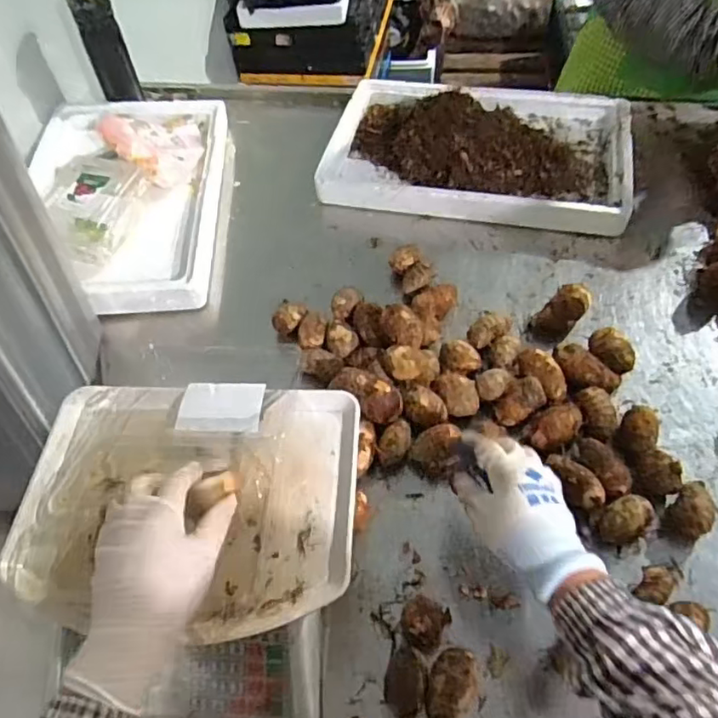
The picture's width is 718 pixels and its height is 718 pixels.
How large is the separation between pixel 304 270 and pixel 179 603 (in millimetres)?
579

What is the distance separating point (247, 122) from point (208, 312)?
0.45 metres

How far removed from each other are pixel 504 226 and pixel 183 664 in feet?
2.29

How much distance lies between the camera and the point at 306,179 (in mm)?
1010

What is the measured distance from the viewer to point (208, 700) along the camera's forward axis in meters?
0.51

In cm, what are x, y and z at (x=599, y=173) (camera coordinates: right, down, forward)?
(38.3, -29.5, 95.4)

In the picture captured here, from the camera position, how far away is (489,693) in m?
0.55

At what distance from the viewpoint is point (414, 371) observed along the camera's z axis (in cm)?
67.6

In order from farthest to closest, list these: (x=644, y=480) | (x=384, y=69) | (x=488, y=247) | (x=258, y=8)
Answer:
(x=384, y=69) → (x=258, y=8) → (x=488, y=247) → (x=644, y=480)

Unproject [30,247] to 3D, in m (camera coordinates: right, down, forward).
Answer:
(-0.353, -0.120, 0.632)

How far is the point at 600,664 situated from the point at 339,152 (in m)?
0.82

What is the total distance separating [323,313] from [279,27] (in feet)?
4.34

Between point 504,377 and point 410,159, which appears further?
point 410,159

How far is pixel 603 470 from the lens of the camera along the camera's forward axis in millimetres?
637

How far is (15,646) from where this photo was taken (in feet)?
1.94

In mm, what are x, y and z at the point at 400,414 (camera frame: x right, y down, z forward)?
(47, 64, 686)

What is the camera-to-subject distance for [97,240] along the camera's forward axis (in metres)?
0.84

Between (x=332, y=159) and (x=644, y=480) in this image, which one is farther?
(x=332, y=159)

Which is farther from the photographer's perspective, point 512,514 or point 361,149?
point 361,149

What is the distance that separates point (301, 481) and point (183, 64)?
145.0 centimetres

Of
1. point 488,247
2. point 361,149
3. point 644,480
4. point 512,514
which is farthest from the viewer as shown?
point 361,149

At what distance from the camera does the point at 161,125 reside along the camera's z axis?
3.274 ft

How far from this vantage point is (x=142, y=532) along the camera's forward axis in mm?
402
